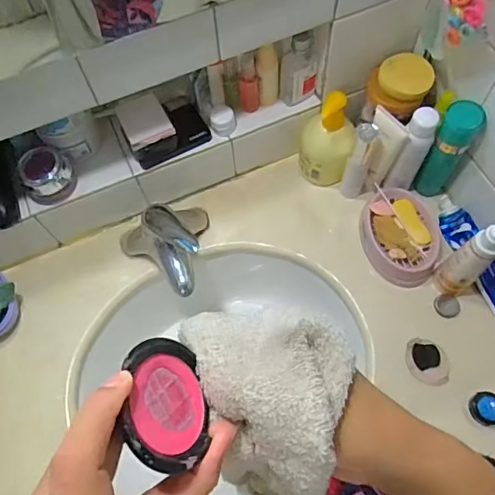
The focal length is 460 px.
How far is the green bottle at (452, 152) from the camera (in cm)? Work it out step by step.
Edges: (473, 101), (426, 196)
Actual span ≈ 15.5 cm
Span in the image = √((473 - 426)² + (196 - 101)²) = 106 px
Distance = focal length × actual span / span in the image = 460 × 15.5 / 106 = 67.3 cm
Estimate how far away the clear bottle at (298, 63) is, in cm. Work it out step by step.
Edges: (298, 34), (298, 103)
Actual span ≈ 9.9 cm
Span in the image = 103 - 34 = 69 px
Distance = focal length × actual span / span in the image = 460 × 9.9 / 69 = 66.0 cm
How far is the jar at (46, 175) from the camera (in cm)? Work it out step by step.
Edges: (18, 175), (76, 175)
Actual span ≈ 8.1 cm
Span in the image = 76 - 18 = 58 px
Distance = focal length × actual span / span in the image = 460 × 8.1 / 58 = 64.2 cm
